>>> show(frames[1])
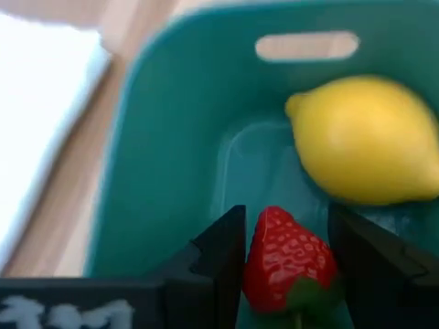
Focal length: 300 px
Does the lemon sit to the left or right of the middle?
Right.
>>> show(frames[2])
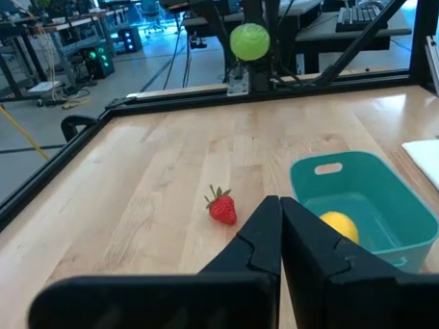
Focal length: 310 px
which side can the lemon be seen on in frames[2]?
Right.
